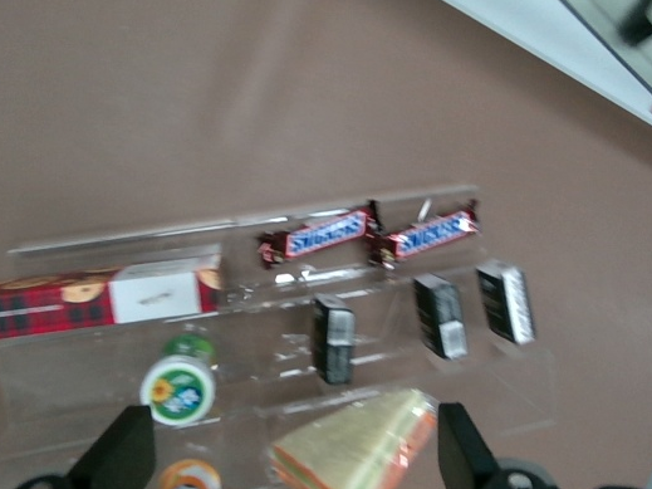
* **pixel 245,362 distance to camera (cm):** 57
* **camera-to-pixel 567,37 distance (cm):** 60
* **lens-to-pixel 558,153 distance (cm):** 62
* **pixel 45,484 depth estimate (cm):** 10
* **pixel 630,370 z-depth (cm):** 67
